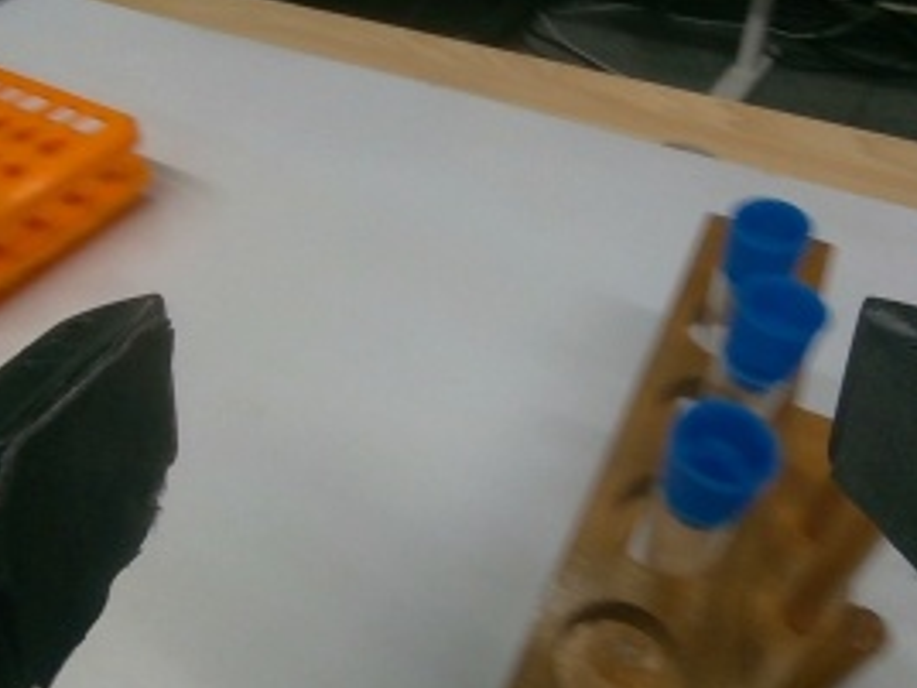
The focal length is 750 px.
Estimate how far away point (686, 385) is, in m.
0.174
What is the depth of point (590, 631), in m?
0.136
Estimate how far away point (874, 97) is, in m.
1.548
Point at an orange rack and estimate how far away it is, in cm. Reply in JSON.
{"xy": [11, 159], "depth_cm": 33.8}
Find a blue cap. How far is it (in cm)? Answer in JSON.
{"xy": [723, 456], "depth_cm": 11.5}
